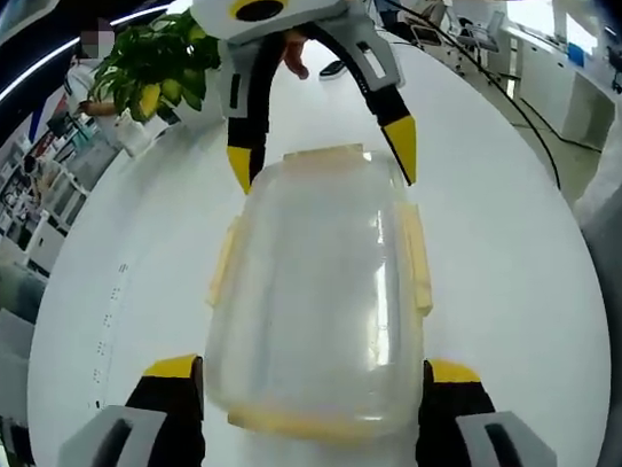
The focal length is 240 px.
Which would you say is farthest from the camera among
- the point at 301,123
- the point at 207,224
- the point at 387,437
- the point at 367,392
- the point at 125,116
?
the point at 125,116

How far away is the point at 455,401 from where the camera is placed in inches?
2.39

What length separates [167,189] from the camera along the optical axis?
36.5cm

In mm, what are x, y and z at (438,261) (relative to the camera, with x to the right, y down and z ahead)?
(103, 21, 177)

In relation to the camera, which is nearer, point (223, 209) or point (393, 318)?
point (393, 318)

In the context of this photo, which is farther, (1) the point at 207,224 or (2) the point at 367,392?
(1) the point at 207,224

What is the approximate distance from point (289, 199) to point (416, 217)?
8.4 cm

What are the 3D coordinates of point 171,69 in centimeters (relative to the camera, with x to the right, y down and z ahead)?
(-25.2, -30.2, 31.0)

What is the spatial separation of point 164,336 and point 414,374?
0.233m

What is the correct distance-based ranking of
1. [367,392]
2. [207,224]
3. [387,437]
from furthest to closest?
[207,224] → [387,437] → [367,392]

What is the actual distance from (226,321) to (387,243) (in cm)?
10.0

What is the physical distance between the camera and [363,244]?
0.437ft

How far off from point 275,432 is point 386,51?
212 mm

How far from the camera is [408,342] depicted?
96mm

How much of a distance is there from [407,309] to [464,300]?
86 millimetres

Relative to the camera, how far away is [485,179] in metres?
0.209

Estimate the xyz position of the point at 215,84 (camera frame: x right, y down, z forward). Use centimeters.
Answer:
(-19.1, -30.3, 39.6)

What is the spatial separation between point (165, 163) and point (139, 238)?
210 mm

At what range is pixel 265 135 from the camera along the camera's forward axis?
17.1 cm

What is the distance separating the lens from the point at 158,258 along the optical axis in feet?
0.883

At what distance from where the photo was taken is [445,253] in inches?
7.06

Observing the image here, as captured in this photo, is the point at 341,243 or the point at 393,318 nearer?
the point at 393,318

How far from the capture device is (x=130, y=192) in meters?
0.436
